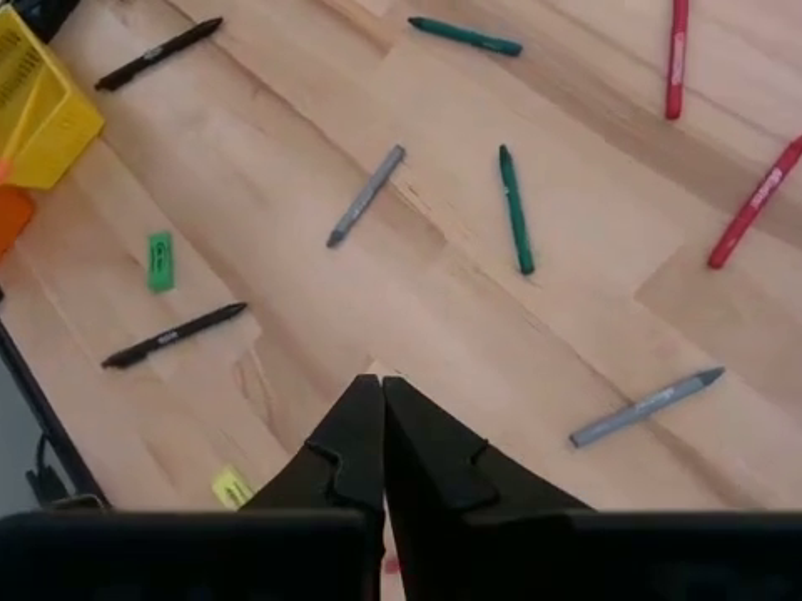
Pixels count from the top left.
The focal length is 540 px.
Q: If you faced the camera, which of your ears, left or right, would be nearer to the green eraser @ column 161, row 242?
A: Right.
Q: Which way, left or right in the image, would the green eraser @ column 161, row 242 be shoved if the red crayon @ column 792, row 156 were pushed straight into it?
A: Left.
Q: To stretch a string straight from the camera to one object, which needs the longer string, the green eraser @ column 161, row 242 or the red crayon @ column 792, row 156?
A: The green eraser.
